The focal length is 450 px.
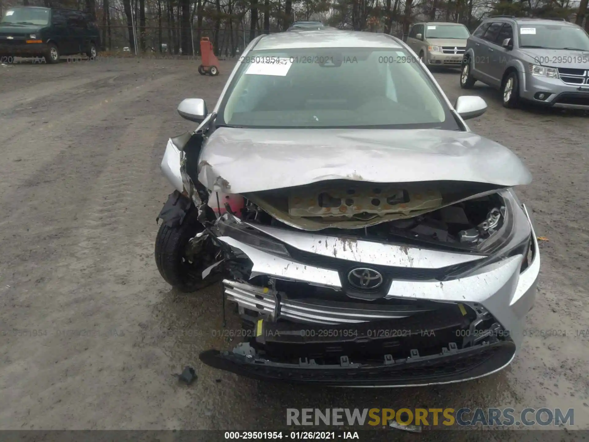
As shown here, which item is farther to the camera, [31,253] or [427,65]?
[427,65]

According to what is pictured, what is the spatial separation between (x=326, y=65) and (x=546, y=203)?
276cm

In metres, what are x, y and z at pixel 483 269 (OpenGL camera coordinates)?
(0.82, -0.21, -1.97)

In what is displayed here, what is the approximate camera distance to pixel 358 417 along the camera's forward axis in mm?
2291

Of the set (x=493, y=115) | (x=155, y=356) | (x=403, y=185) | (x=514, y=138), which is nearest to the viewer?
(x=403, y=185)

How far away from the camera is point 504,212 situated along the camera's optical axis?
2.33m

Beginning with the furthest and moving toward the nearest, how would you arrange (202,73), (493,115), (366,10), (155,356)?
(366,10), (202,73), (493,115), (155,356)

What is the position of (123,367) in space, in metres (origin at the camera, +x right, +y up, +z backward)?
(-0.98, -0.84, -2.59)

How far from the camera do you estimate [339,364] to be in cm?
199

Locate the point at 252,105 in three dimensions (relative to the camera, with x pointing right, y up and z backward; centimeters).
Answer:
(-30, 82, -325)

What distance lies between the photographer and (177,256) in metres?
2.99

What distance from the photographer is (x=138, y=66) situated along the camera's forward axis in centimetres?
1631

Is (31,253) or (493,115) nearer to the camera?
(31,253)

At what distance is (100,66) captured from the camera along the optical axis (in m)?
15.8

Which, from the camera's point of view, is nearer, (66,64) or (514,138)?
(514,138)

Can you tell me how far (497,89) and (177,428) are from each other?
968 centimetres

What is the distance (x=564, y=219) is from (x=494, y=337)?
2.86 meters

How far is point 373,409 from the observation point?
2.33 meters

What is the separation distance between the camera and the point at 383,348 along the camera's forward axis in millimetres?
2016

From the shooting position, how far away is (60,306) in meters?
3.07

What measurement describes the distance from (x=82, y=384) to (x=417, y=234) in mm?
1944

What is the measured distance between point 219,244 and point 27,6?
1721cm

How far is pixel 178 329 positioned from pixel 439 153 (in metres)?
1.90
